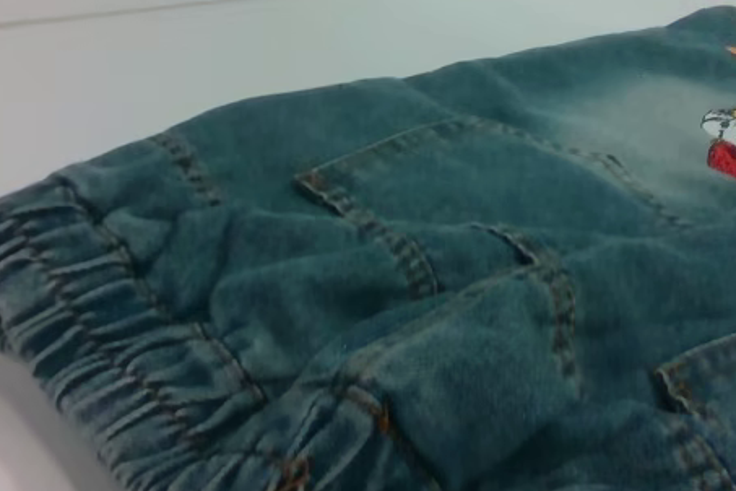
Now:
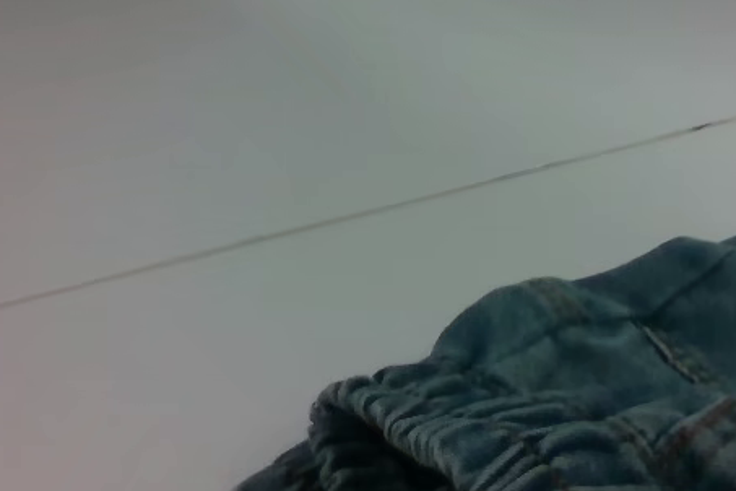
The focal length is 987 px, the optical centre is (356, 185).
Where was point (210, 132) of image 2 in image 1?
out of view
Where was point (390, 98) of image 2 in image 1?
out of view
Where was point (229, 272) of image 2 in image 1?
out of view
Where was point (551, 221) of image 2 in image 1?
[297, 37]
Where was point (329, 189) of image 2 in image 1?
out of view
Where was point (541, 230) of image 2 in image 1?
[287, 43]
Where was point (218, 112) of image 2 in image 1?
out of view
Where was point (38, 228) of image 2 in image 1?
out of view
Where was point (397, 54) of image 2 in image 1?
out of view
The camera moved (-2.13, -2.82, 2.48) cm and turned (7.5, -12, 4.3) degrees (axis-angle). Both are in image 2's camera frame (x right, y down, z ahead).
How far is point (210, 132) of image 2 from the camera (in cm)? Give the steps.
In image 1: out of view, so can't triangulate
Depth ≈ 57.8 cm
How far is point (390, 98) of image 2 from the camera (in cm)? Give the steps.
In image 1: out of view, so can't triangulate
Depth ≈ 63.3 cm
